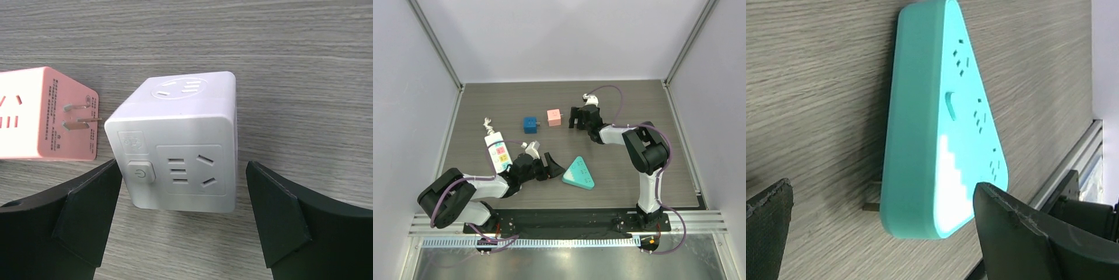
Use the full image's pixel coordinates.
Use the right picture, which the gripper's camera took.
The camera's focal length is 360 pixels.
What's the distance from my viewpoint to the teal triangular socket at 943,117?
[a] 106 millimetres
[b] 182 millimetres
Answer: b
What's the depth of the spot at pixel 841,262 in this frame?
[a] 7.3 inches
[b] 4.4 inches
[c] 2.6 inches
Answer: a
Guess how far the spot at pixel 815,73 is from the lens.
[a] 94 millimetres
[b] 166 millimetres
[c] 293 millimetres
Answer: b
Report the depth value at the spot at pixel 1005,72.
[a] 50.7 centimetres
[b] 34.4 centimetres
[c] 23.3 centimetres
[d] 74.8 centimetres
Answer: b
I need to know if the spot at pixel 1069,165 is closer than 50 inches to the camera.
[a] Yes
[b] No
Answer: a
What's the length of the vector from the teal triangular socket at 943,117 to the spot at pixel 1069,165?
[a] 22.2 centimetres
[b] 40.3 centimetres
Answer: b
